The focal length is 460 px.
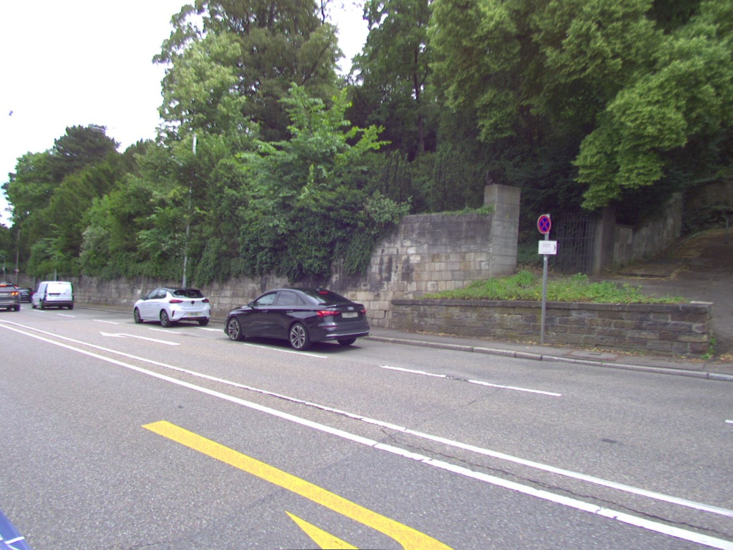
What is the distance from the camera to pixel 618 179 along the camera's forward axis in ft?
42.1

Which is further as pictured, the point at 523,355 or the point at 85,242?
the point at 85,242

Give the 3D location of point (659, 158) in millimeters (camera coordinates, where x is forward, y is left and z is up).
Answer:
(11807, -7262, 2807)

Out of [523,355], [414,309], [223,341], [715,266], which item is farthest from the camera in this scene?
[715,266]

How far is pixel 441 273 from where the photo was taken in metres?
13.7

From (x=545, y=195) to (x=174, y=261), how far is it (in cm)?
1808

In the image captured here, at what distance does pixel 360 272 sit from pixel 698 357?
8905 millimetres

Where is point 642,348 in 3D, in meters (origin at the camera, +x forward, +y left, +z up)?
(9.72, -5.64, -1.46)

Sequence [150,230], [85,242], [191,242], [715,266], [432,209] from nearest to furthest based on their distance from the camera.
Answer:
1. [432,209]
2. [715,266]
3. [191,242]
4. [150,230]
5. [85,242]

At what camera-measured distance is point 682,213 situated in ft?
85.5

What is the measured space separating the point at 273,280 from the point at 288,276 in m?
1.16

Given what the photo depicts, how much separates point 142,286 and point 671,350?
26612 mm

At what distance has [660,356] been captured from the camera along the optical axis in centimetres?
922

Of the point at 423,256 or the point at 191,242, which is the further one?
the point at 191,242

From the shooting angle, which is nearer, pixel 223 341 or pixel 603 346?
pixel 603 346

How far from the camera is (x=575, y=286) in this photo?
1124 cm

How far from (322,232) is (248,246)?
4641mm

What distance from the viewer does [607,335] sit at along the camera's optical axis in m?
10.2

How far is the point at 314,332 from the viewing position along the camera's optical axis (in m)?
10.0

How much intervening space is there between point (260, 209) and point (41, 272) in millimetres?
44520

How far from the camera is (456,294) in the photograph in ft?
42.7

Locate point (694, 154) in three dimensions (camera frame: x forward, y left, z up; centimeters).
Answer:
(1877, -1284, 461)

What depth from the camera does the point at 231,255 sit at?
20.1 m
